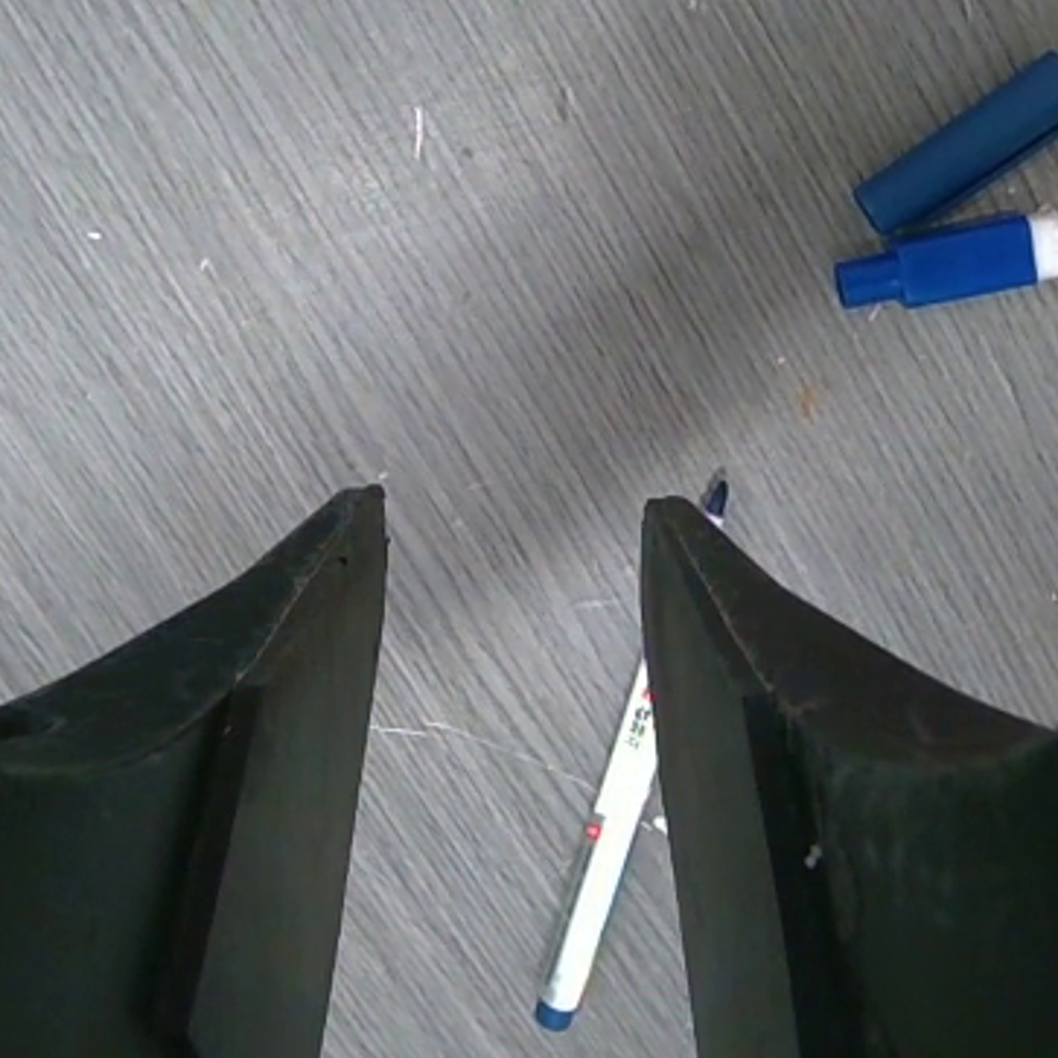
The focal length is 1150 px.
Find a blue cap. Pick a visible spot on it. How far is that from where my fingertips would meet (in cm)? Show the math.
Where the fingertips would meet: pixel (509, 518), depth ≈ 14.9 cm
Blue cap: pixel (1030, 106), depth ≈ 20.1 cm
Ahead = object depth − fingertip depth = 20.1 − 14.9 = 5.2 cm
Right of the fingertips ≈ 9.1 cm
Down from the fingertips ≈ -6.6 cm
Total distance = √(ahead² + right² + down²) = √(5.2² + 9.1² + (-6.6)²) = 12.4 cm
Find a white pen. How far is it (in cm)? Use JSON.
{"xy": [610, 864], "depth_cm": 25.0}
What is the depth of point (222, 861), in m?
0.070
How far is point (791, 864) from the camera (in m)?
0.066
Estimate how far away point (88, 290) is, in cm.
23.6
